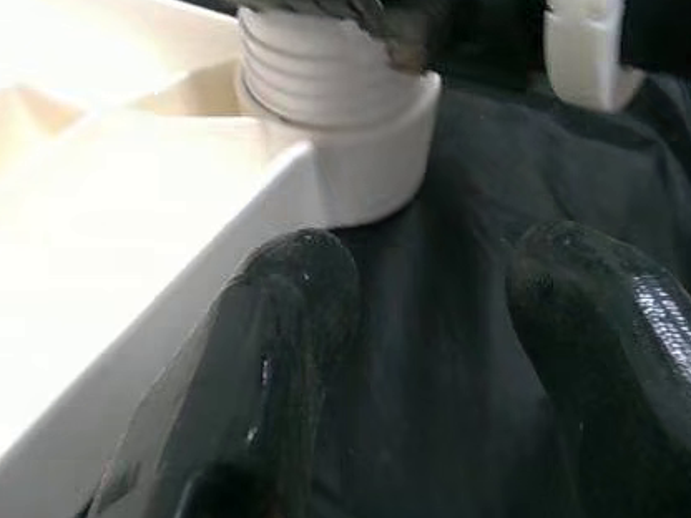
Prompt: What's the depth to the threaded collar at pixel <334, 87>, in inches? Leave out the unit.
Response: 6.1

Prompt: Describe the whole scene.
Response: Dark, shiny gripper fingers reach up from the bottom of the view over a wrinkled black surface. On the left is a brightly lit white object with flat sides, next to a white ribbed cylinder at the top. Another white piece is partly visible at the top right.

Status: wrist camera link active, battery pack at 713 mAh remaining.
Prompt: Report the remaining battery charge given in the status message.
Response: The remaining battery charge is 713 mAh.

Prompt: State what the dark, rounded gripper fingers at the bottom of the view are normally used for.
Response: They are normally used for grasping and holding objects.

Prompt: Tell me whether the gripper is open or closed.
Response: The gripper is open, with a clear gap between its fingertips.

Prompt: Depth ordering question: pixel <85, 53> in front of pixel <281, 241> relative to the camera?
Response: nope

